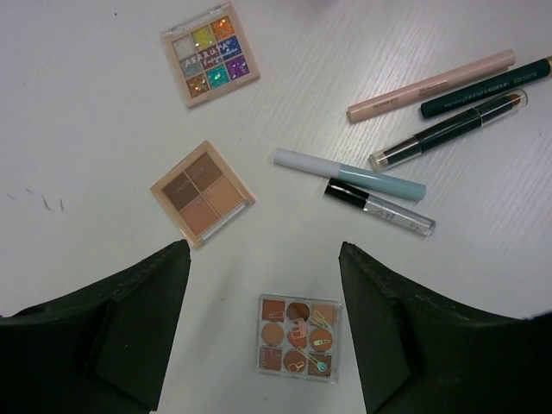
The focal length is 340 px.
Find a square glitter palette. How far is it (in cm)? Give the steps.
Location: (210, 53)
Opposite edges: (194, 17), (224, 93)
Size in pixels = √((224 − 194)² + (93 − 17)²) = 82 px
Real size ≈ 7.5 cm
Depth = focal length × real size ÷ size in pixels = 340 × 7.5 ÷ 82 = 31.1 cm
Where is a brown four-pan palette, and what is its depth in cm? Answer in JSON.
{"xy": [203, 193], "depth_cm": 29.3}
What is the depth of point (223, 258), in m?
0.296
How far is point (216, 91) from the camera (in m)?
0.293
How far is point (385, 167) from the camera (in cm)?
27.1
